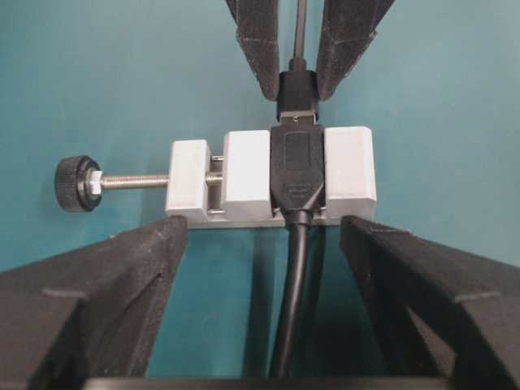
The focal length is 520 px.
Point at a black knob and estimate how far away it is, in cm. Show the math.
Pixel: (75, 198)
Edge pixels: (77, 156), (77, 211)
Apparent size = 211 - 156 = 55 px
Real size ≈ 1.9 cm
Depth = focal length · real size / apparent size = 520 · 1.9 / 55 = 18.0 cm
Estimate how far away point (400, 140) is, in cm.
19.1
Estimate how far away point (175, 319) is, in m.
0.17
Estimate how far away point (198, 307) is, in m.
0.17
